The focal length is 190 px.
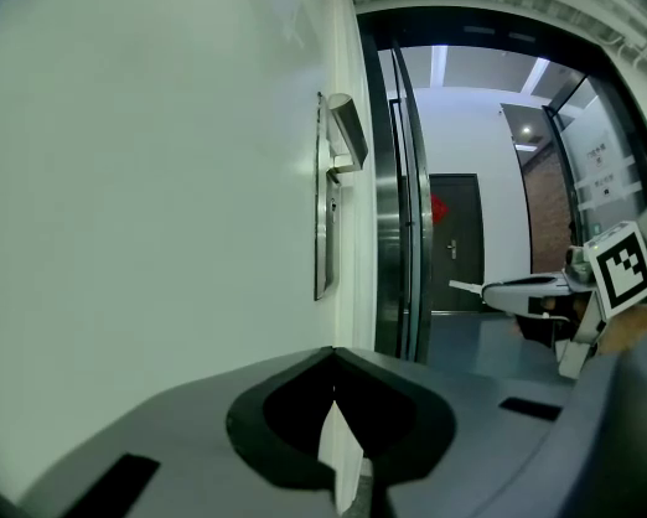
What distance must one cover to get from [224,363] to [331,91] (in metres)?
0.463

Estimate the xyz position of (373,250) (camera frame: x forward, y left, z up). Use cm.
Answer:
(38.0, -10.4, 1.7)

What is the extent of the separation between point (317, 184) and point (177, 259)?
0.203 meters

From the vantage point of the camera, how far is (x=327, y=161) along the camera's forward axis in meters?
0.254

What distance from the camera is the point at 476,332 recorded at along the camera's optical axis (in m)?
1.885

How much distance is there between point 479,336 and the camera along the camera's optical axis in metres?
1.782

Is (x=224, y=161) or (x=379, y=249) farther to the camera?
(x=379, y=249)

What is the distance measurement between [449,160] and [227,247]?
382.4 centimetres

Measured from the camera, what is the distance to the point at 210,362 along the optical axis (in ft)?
0.339

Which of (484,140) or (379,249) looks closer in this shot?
(379,249)

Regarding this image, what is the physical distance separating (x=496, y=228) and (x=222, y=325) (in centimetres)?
381.3

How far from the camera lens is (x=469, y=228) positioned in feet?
8.533

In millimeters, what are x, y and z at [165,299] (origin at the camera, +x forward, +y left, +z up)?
(82, 83, -22)

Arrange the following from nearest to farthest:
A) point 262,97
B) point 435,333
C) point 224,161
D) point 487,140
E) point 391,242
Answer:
1. point 224,161
2. point 262,97
3. point 391,242
4. point 435,333
5. point 487,140

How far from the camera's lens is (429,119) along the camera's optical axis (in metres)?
2.727

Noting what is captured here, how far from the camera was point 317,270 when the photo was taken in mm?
246

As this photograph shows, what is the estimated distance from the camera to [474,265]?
8.478ft

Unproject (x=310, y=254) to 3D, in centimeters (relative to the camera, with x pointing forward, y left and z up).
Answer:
(23.6, 1.7, 0.5)

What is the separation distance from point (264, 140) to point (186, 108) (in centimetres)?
7.9

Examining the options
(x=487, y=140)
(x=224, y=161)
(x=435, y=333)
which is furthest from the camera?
(x=487, y=140)

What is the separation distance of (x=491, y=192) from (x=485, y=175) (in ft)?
1.089

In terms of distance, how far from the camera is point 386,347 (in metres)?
0.576

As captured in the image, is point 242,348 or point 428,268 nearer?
point 242,348
